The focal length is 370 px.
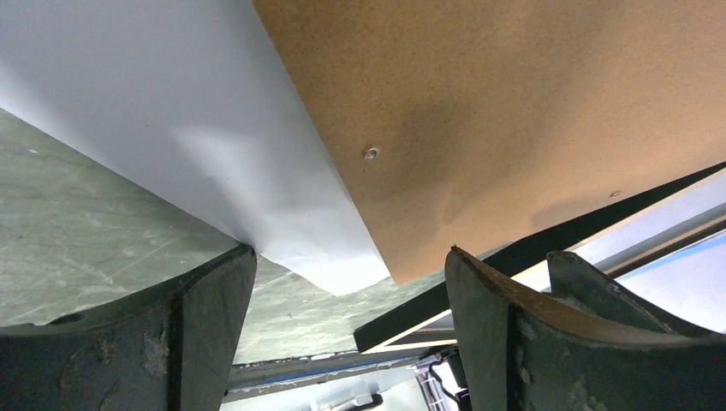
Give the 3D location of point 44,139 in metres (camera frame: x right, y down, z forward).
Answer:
(-0.070, -0.015, 0.081)

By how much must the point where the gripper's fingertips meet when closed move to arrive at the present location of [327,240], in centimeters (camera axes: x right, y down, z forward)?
(-0.9, -0.3, 1.4)

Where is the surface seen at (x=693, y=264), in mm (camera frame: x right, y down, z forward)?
(644, 109, 709)

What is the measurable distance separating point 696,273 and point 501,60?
34.59 inches

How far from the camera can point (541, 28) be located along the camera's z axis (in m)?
0.088

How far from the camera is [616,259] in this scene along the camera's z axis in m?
0.475

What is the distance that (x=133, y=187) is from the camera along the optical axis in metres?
0.101

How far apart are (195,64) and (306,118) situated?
3.1 cm

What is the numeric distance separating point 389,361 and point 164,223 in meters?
0.492

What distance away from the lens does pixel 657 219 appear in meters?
0.368

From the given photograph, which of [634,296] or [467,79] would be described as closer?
[467,79]

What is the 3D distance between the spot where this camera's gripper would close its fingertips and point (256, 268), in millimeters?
41

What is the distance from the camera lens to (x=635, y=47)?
4.04 inches

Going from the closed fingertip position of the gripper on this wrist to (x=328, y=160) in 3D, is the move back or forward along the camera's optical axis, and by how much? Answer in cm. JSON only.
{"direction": "back", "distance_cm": 3.2}

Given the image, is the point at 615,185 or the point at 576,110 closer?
the point at 576,110

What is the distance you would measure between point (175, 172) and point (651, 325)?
214 millimetres

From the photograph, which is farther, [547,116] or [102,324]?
[547,116]

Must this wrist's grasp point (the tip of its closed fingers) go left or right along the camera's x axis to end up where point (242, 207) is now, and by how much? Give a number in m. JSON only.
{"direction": "left", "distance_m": 0.034}

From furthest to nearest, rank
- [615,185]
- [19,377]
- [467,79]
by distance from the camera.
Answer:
1. [615,185]
2. [467,79]
3. [19,377]

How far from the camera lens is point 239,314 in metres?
0.132

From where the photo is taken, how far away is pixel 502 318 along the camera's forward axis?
86 mm

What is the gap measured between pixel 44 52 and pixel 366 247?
5.47 inches

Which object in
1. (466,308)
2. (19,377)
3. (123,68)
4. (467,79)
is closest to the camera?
(19,377)

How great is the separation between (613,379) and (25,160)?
0.122m

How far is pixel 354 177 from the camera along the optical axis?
0.113 metres

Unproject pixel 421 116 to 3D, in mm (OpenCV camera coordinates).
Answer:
(16, -25, 100)

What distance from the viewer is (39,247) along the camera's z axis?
10.9cm
